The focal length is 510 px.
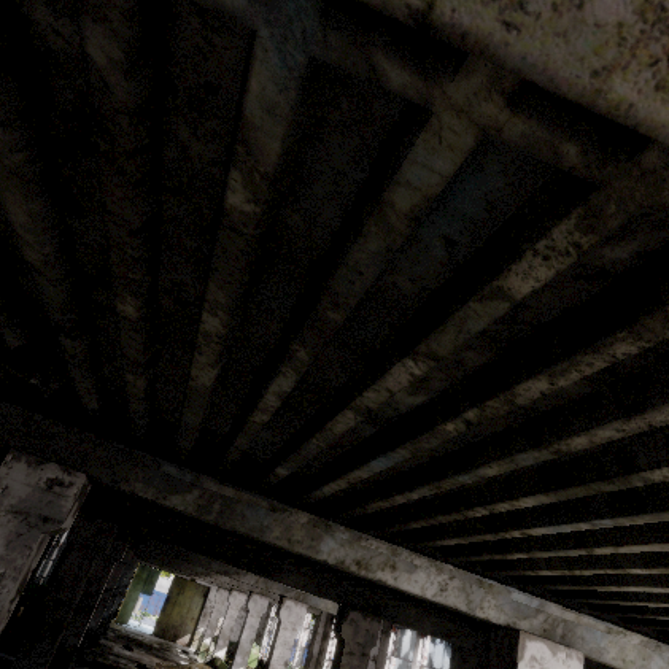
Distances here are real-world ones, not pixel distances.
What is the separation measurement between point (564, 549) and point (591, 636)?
98.7 inches

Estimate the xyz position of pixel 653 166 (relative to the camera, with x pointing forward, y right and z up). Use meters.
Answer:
(1.39, 0.84, 0.45)

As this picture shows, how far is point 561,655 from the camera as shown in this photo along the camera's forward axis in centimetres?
617

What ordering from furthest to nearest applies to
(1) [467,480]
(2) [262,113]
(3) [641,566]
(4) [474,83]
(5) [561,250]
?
(3) [641,566] > (1) [467,480] > (5) [561,250] > (2) [262,113] > (4) [474,83]

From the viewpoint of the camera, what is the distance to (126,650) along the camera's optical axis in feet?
80.9

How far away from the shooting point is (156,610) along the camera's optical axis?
2065 inches

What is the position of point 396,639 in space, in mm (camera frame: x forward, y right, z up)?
(16305, 1843, -9429)

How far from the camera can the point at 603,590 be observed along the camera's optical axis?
19.0 ft

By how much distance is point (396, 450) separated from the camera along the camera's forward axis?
3.79 m

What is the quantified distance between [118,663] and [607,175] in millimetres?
25609

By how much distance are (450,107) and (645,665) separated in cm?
772

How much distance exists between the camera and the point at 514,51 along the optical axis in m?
0.68

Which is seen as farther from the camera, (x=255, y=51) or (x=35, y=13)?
(x=35, y=13)

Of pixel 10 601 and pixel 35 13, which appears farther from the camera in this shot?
pixel 10 601

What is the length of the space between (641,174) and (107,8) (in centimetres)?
154

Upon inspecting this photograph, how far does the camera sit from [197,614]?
36.5 metres

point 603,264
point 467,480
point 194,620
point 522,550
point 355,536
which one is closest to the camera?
point 603,264

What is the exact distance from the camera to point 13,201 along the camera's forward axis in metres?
2.28

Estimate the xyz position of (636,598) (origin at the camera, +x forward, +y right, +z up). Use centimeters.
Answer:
(584, 324, -284)

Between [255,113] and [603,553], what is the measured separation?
474 centimetres

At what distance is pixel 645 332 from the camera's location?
198 cm

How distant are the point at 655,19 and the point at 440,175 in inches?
38.4

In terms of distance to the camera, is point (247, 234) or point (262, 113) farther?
point (247, 234)
